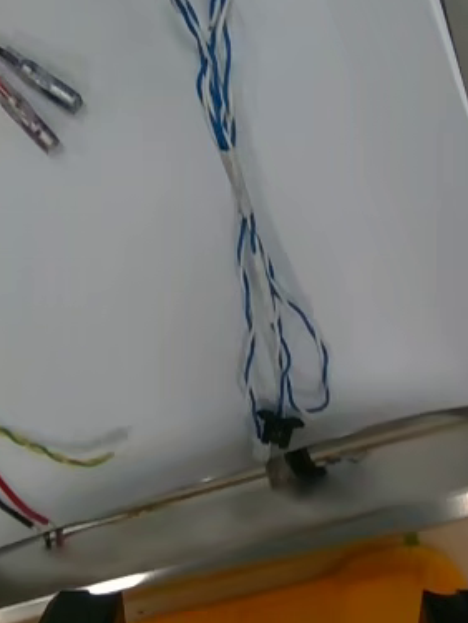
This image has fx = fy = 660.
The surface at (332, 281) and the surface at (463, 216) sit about 4.1 cm from each other.
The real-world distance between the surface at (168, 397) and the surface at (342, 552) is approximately 9.1 cm.
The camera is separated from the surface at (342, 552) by 24.1 cm.
